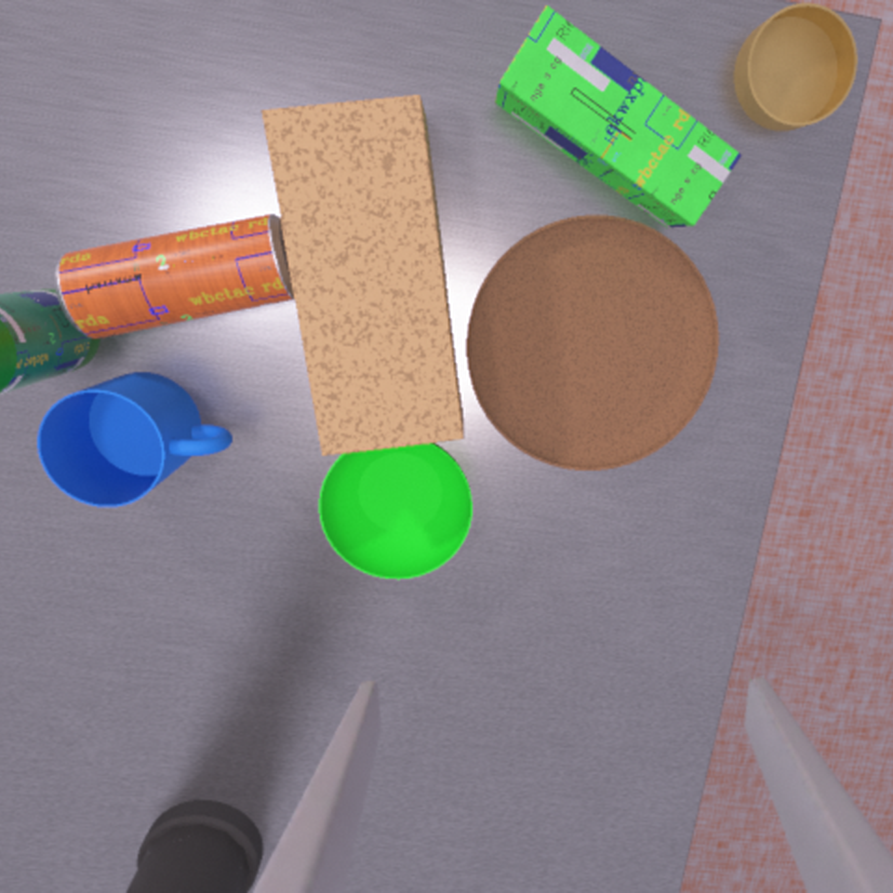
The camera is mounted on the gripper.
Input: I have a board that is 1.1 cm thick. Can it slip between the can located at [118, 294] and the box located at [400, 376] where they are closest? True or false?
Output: false
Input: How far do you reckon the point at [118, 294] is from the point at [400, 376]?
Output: 17.2 cm
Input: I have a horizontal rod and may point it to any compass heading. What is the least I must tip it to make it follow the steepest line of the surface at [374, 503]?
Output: 0°
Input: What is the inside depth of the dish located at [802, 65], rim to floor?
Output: 2.3 cm
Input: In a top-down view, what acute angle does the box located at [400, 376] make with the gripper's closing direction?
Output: 84°
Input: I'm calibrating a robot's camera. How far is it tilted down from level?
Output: 75°
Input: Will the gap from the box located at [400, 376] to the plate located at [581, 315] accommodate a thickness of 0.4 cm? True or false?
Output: true
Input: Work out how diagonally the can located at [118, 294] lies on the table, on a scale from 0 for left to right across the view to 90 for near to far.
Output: 12°
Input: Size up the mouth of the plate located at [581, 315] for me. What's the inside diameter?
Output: 16.8 cm
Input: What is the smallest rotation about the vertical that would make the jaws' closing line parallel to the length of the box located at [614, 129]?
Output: 34°
